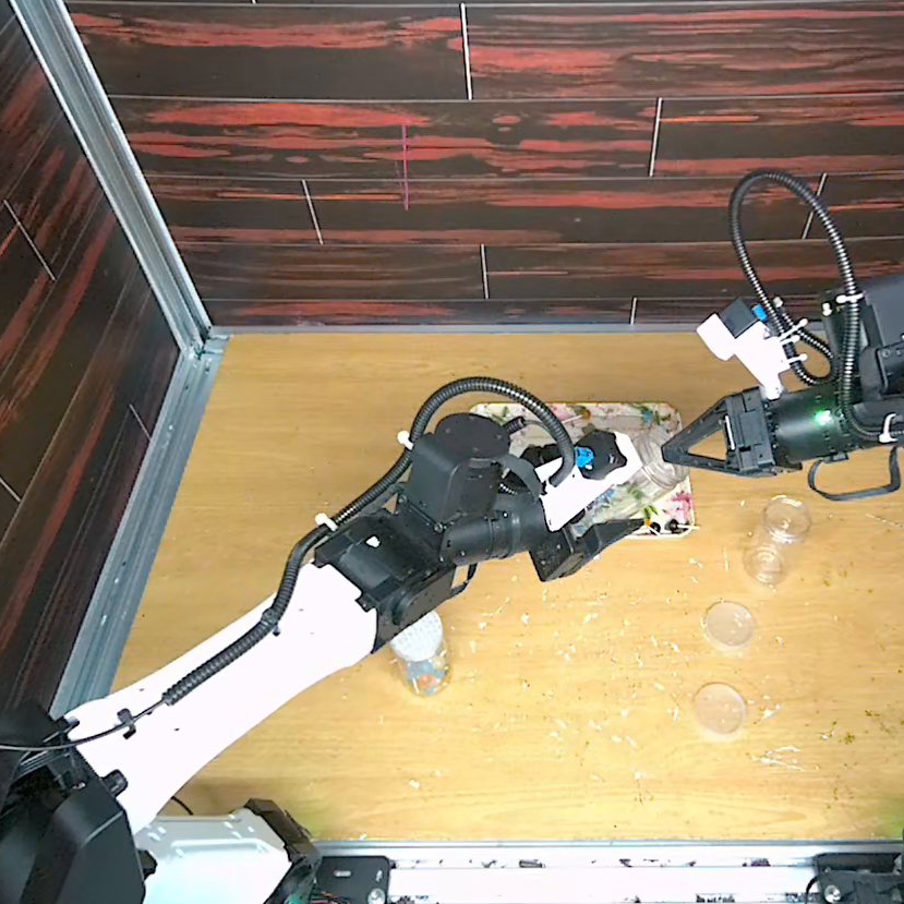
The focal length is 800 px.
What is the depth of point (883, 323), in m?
0.57
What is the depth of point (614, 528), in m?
0.67
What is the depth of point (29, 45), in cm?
87.6
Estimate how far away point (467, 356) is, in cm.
120.8
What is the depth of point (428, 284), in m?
1.17
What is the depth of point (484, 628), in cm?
92.7
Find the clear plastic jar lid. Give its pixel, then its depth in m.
(731, 627), 0.924 m
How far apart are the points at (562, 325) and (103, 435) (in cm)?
65.0
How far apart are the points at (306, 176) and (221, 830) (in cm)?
75.1
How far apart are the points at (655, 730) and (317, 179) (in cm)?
77.8
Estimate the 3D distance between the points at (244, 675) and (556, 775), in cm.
46.2
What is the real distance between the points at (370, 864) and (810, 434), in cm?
57.6
